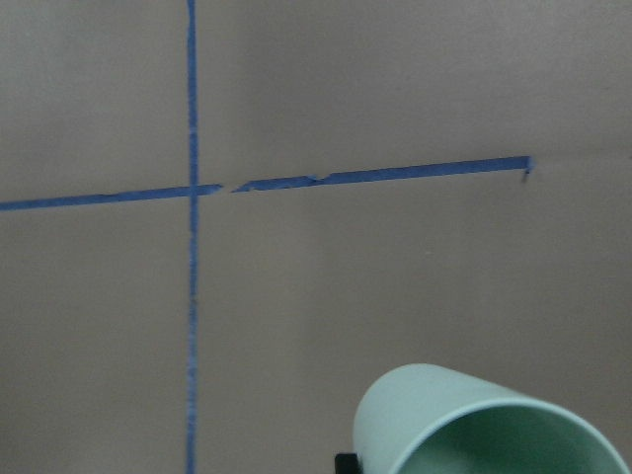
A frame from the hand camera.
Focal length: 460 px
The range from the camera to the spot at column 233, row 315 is 0.43 meters.
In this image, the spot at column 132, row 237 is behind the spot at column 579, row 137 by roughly 0.11 meters.
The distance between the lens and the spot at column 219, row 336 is 0.43 meters.
